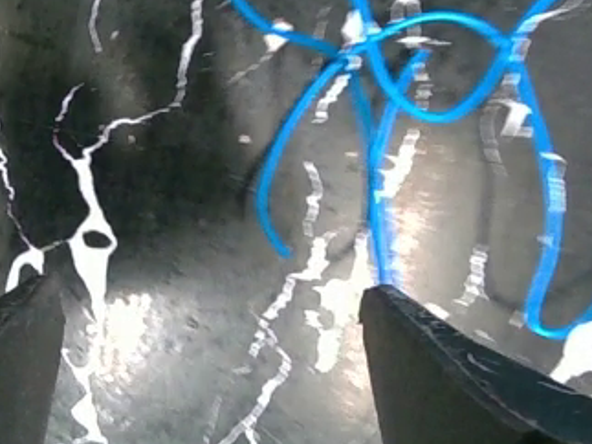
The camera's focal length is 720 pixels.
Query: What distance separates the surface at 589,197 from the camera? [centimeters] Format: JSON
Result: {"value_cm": 21.3}
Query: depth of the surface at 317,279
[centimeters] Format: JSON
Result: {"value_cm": 19.2}
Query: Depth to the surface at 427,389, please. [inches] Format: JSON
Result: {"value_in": 4.4}
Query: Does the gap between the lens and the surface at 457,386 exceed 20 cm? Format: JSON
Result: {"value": false}
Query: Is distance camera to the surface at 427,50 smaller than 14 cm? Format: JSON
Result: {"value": false}
